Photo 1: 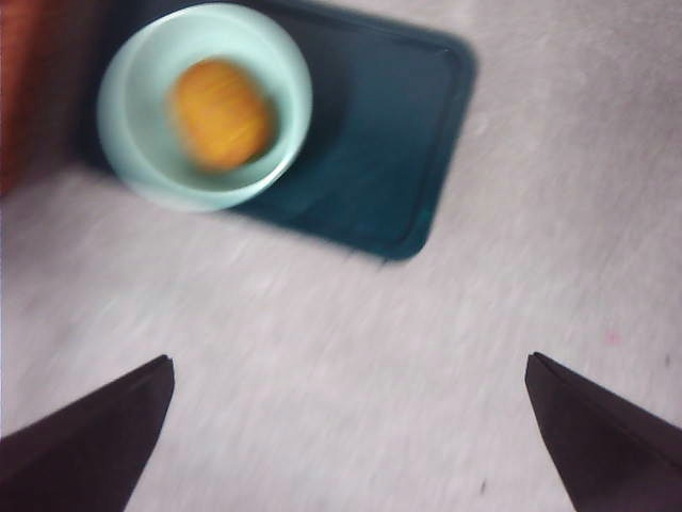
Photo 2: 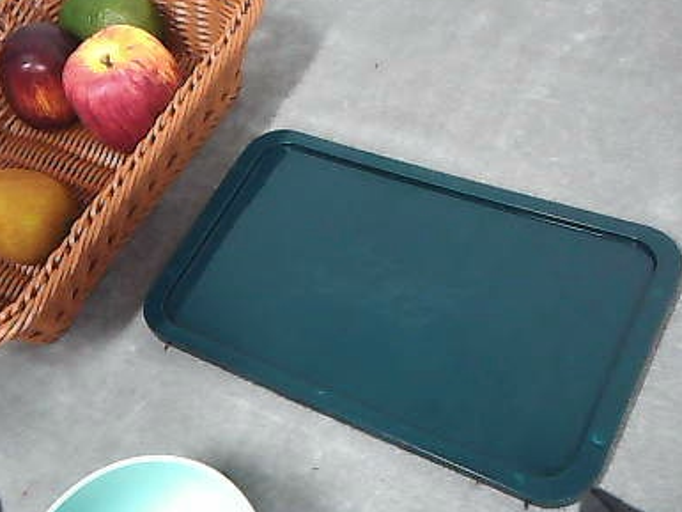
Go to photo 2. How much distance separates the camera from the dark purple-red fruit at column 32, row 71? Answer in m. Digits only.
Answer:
0.518
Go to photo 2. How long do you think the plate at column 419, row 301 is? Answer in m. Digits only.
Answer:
0.271
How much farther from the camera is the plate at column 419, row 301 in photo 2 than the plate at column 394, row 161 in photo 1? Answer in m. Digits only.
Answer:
0.100
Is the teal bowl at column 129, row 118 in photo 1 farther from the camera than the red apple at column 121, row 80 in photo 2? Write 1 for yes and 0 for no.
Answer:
0
